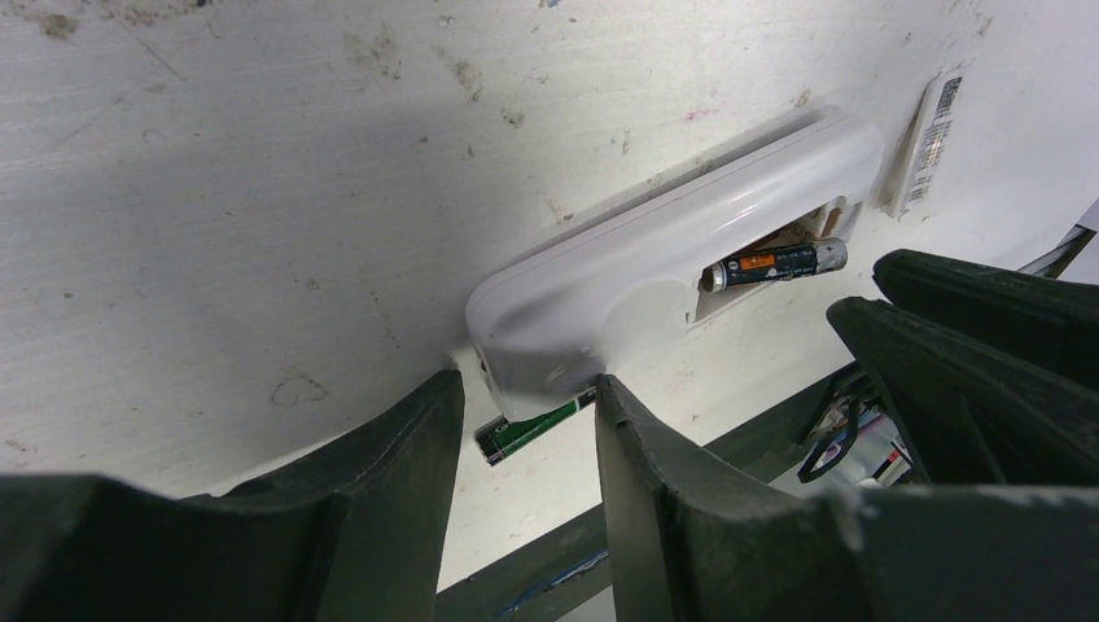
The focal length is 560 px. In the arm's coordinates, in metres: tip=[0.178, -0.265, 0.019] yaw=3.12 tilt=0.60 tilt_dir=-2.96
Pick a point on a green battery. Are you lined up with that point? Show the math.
Green battery: pixel (506, 434)
Spot straight below the gripper: (527, 381)
Error right in the image ≈ -0.004 m
Error up in the image ≈ -0.030 m
Image right, in the arm's axes = (cos(yaw), sin(yaw)) = (cos(3.12), sin(3.12)) = (-1.000, 0.022)
Image up, in the arm's axes = (-sin(yaw), cos(yaw)) = (-0.022, -1.000)
Move = error right × image right + error up × image up = -0.004 × (-1.000, 0.022) + (-0.030) × (-0.022, -1.000) = (0.005, 0.030) m
Goal = tip + move = (0.178, -0.265) + (0.005, 0.030) = (0.183, -0.235) m
Length of the move = √(0.005² + 0.030²) = 0.030 m
Lined up (within 0.02 m)? 0.030 ≥ 0.02, so no
